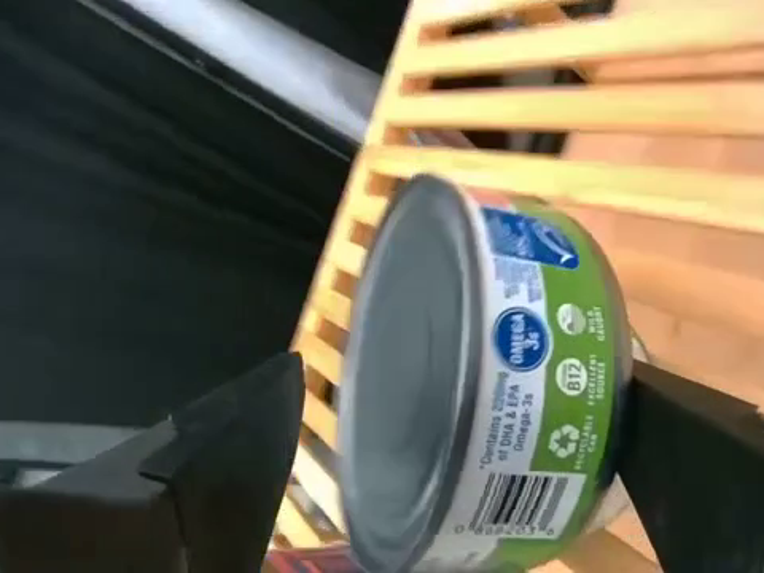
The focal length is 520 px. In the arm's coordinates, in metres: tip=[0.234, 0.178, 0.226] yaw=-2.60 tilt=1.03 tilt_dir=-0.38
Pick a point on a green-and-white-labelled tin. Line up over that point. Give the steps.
Green-and-white-labelled tin: pixel (473, 374)
Where the gripper would land: (601, 416)
Gap right in the picture ≈ 0.017 m (measured in the arm's xy plane; from this camera angle, the point appears left of the landing spot)
Gap up in the picture ≈ -0.004 m
Picture right, in the arm's axes = (cos(yaw), sin(yaw)) = (cos(-2.60), sin(-2.60)) = (-0.857, -0.516)
Picture up, in the arm's axes = (-sin(yaw), cos(yaw)) = (0.516, -0.857)
Move = gap right · picture right + gap up · picture up = 0.017 · (-0.857, -0.516) + (-0.004) · (0.516, -0.857) = (-0.017, -0.005) m
Target = tip + move = (0.234, 0.178) + (-0.017, -0.005) = (0.217, 0.173) m
Length of the move = √((-0.017)² + (-0.005)²) = 0.018 m
Lined up before the move (within 0.02 m)? 0.018 < 0.02, so yes
